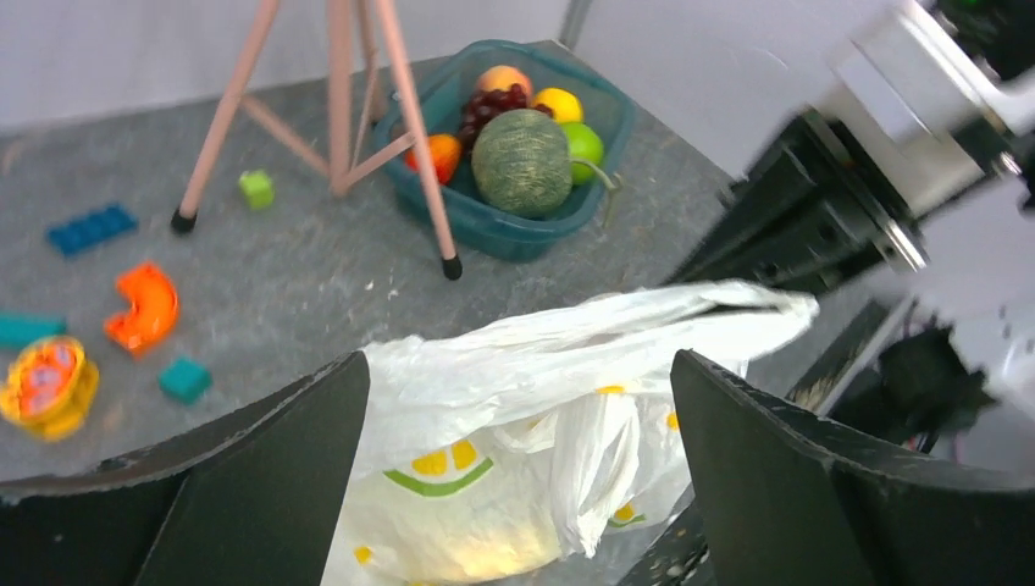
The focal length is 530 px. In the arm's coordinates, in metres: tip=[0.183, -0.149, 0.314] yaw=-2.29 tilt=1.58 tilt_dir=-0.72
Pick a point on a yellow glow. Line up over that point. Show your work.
Yellow glow: at (488, 531)
Going straight down, the gripper lands at: (441, 563)
Offset right in the picture ≈ 0.029 m
Offset up in the picture ≈ 0.020 m
Picture right, in the arm's axes = (cos(yaw), sin(yaw)) = (cos(-2.29), sin(-2.29)) = (-0.659, -0.752)
Picture up, in the arm's axes = (-sin(yaw), cos(yaw)) = (0.752, -0.659)
Move = offset right × picture right + offset up × picture up = 0.029 × (-0.659, -0.752) + 0.020 × (0.752, -0.659) = (-0.004, -0.035) m
Target = tip + move = (0.183, -0.149) + (-0.004, -0.035) = (0.179, -0.184) m
Length of the move = √((-0.004)² + (-0.035)²) = 0.035 m
Lined up to begin with (within 0.02 m)? 0.035 ≥ 0.02, so no
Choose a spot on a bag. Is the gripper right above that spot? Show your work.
Bag: at (525, 403)
Going straight down, the gripper lands at: (441, 563)
Offset right in the picture ≈ 0.017 m
Offset up in the picture ≈ 0.024 m
Picture right, in the arm's axes = (cos(yaw), sin(yaw)) = (cos(-2.29), sin(-2.29)) = (-0.659, -0.752)
Picture up, in the arm's axes = (-sin(yaw), cos(yaw)) = (0.752, -0.659)
Move = offset right × picture right + offset up × picture up = 0.017 × (-0.659, -0.752) + 0.024 × (0.752, -0.659) = (0.007, -0.029) m
Target = tip + move = (0.183, -0.149) + (0.007, -0.029) = (0.190, -0.178) m
Length of the move = √(0.007² + (-0.029)²) = 0.030 m
Lined up (within 0.02 m)? 0.030 ≥ 0.02, so no
